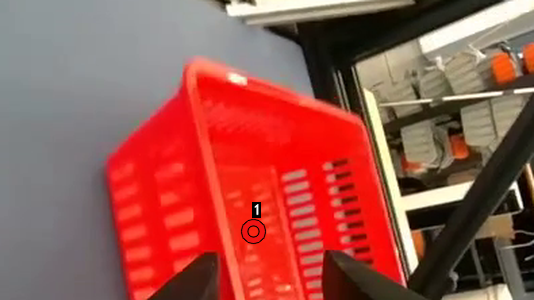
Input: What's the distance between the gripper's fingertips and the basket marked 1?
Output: Around 4 inches to the basket marked 1.
